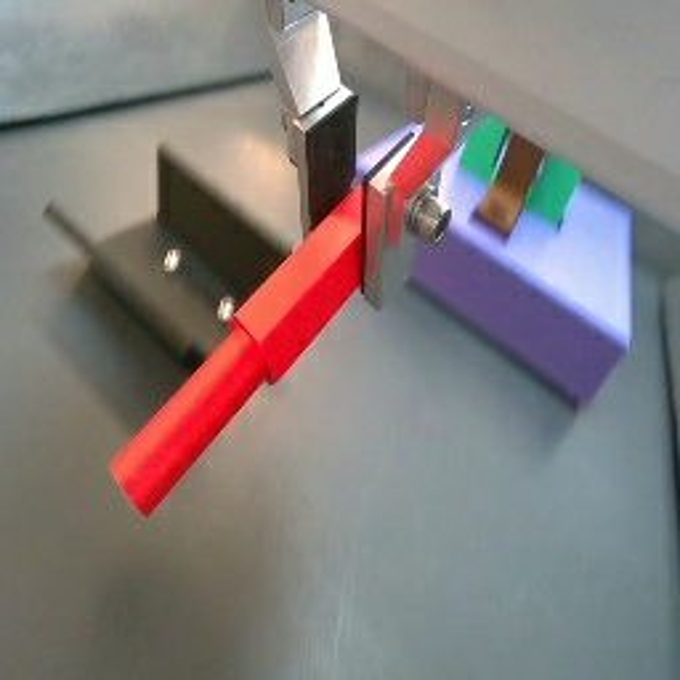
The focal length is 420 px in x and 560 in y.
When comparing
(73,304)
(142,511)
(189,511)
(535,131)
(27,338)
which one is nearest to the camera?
(535,131)

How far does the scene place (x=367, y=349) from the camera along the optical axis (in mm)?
300

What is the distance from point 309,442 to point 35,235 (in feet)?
0.713

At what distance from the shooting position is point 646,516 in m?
0.273

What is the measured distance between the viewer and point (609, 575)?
9.39 inches

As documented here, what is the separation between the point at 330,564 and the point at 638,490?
9.07 inches

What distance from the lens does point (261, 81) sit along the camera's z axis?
0.562 metres

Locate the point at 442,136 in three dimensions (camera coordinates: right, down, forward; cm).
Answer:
(3.2, -4.4, 11.9)

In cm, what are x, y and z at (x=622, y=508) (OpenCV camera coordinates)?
(19.2, 8.4, 27.2)

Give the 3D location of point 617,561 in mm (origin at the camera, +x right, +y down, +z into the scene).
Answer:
(170, 100, 245)

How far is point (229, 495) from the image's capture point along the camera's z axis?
0.681 feet

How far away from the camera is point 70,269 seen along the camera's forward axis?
0.270 metres

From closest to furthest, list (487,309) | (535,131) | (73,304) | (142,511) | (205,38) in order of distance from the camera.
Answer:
1. (535,131)
2. (142,511)
3. (73,304)
4. (487,309)
5. (205,38)

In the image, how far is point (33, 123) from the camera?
358mm

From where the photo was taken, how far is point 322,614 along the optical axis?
7.31 inches

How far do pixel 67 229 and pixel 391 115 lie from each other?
19.45 inches

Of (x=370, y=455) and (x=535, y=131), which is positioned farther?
(x=370, y=455)

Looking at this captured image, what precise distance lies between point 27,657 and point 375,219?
172 mm

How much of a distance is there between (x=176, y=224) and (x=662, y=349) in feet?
1.526

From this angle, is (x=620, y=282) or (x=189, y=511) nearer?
(x=189, y=511)

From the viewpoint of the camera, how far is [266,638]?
17.4 cm

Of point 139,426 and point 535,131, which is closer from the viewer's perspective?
point 535,131

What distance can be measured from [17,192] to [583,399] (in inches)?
17.29
